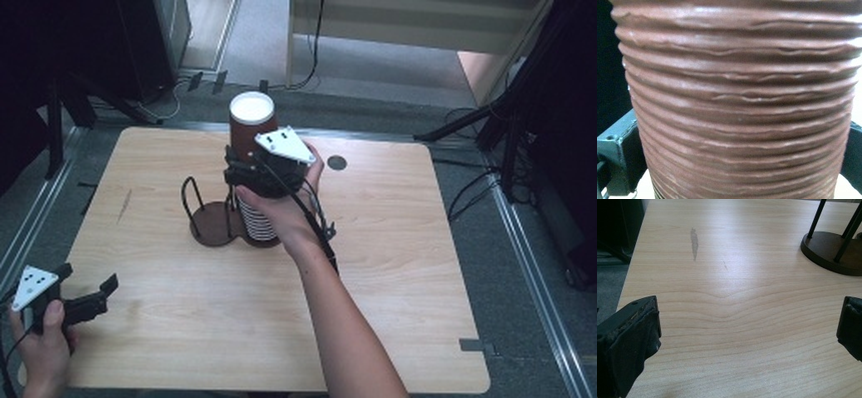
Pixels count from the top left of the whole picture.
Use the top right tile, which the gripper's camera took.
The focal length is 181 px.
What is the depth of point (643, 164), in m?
0.078
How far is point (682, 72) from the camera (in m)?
0.044
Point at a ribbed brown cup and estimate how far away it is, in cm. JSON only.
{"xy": [742, 103], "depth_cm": 4.4}
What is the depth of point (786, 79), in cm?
4.3
